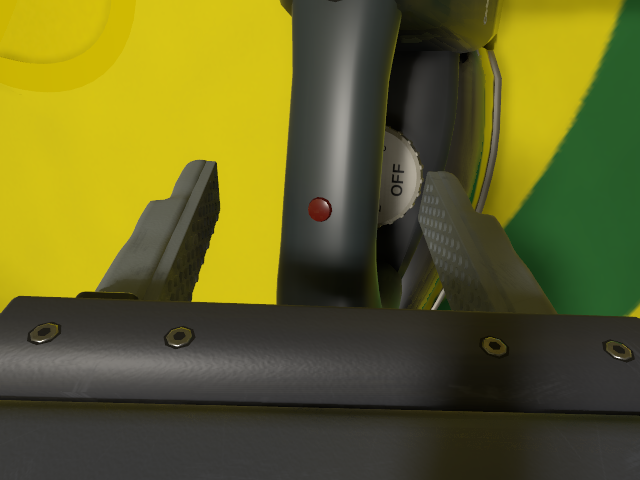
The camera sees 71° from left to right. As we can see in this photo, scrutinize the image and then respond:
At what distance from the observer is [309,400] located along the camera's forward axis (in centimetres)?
6.3

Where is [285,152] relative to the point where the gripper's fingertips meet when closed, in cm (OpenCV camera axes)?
(-2.1, -3.5, 10.9)

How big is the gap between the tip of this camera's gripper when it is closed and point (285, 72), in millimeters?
128

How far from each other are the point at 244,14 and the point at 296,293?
0.190m

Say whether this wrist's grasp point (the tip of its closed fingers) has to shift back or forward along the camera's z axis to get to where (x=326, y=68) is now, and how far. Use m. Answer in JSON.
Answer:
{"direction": "back", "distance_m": 0.031}

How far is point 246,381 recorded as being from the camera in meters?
0.065

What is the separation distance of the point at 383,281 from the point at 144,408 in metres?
0.150

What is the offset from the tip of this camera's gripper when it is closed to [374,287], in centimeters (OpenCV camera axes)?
(1.8, 3.4, -1.2)

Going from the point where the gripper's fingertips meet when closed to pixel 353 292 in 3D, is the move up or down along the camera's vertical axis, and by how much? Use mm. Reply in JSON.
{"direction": "down", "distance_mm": 35}

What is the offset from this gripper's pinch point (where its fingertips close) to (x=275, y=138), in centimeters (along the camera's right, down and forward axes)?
(-2.7, -4.4, 10.9)

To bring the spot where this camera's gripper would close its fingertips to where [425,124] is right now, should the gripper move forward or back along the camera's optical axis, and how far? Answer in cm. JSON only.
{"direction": "forward", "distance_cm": 3.3}

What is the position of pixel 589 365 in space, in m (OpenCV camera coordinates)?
(0.042, 0.020, 0.071)

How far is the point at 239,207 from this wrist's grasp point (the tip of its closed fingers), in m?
0.139

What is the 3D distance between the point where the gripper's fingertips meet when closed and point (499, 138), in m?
0.121

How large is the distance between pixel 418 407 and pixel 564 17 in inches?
8.63

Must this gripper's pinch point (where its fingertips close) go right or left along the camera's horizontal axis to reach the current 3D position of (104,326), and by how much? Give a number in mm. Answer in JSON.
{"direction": "left", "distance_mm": 35}

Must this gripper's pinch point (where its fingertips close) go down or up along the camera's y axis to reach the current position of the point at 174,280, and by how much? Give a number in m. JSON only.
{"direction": "down", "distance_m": 0.028}

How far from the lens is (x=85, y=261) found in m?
0.346

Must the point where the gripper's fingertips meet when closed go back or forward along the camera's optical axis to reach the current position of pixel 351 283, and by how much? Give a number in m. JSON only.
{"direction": "back", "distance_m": 0.020}

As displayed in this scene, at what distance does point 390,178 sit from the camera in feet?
0.643
